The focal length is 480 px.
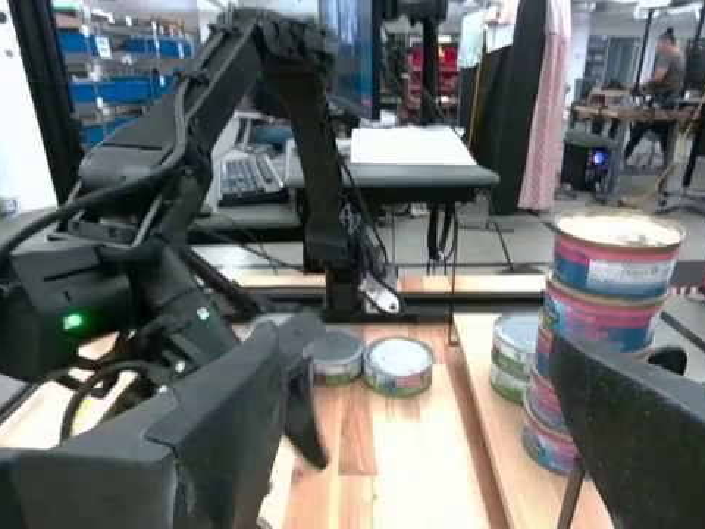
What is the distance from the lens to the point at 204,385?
76mm

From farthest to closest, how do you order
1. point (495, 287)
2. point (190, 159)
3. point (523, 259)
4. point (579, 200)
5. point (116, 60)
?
1. point (116, 60)
2. point (579, 200)
3. point (523, 259)
4. point (495, 287)
5. point (190, 159)

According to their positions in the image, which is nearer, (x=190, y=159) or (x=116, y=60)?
(x=190, y=159)

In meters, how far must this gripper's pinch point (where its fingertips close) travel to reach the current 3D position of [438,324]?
0.621

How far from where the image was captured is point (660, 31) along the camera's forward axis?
4528mm

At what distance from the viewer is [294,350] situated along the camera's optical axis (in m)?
0.304

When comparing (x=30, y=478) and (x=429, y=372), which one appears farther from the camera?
(x=429, y=372)

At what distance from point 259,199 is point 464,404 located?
72.1cm

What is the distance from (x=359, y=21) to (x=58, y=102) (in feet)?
1.790

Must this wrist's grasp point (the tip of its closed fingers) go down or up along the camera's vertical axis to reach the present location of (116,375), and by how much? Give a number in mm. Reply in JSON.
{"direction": "down", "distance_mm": 53}

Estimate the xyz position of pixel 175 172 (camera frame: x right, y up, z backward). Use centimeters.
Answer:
(-12.0, 6.2, -33.1)

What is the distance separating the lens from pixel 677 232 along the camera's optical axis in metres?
0.307

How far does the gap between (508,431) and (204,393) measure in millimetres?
425

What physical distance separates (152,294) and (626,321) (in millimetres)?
320

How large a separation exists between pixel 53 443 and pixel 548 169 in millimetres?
3708

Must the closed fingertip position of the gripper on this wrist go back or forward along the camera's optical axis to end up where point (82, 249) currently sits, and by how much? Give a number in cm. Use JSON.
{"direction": "forward", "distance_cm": 19.0}

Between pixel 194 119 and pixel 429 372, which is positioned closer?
pixel 194 119

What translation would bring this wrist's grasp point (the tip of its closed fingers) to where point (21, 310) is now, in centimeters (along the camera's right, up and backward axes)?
(-19.9, -0.7, -16.3)

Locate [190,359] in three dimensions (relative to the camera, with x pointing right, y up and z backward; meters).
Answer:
(-0.107, -0.063, -0.320)

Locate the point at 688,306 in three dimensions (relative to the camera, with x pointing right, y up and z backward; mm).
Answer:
(1829, -228, -2468)

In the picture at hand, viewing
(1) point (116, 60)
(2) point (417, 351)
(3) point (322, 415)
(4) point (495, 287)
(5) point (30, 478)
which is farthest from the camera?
(1) point (116, 60)

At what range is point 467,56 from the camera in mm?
4594

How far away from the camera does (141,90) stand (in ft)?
17.604

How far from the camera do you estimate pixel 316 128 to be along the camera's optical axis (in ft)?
1.774

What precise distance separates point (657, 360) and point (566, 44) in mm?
3428

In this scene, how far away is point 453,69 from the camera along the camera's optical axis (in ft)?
16.074

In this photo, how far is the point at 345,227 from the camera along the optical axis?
0.645m
